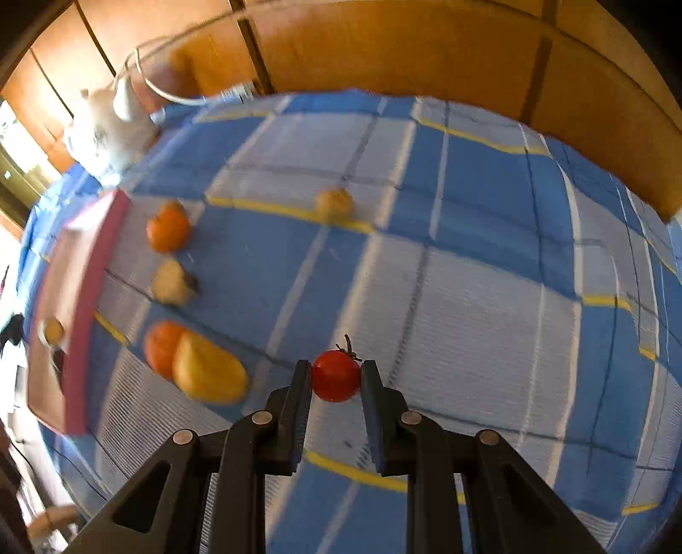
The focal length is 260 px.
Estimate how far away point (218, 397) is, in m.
0.13
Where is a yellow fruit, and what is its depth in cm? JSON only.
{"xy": [207, 372], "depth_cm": 12.5}
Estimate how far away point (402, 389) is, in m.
0.14
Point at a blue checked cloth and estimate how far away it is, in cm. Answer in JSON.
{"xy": [507, 285], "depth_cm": 15.6}
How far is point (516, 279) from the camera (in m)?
0.16
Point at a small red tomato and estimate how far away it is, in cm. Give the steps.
Pixel: (335, 377)
Opposite edges: (322, 353), (355, 393)
Span in pixels = √((355 − 322)² + (393 − 353)²) = 52 px
Physical span ≈ 2.5 cm
Depth = focal length × physical span ÷ span in pixels = 260 × 2.5 ÷ 52 = 12.5 cm
